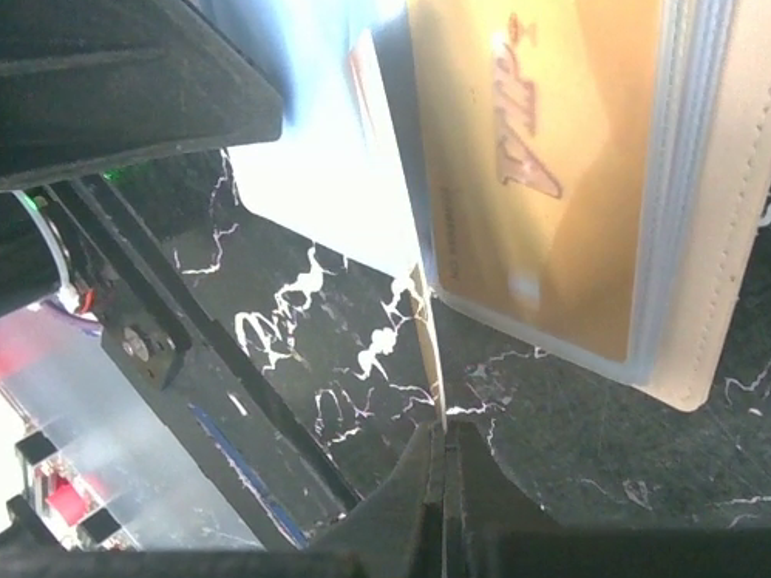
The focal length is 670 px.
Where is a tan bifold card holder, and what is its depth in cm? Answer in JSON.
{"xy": [607, 82], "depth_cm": 11.4}
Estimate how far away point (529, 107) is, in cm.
12.5
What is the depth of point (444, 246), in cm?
16.5
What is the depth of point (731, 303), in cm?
13.2
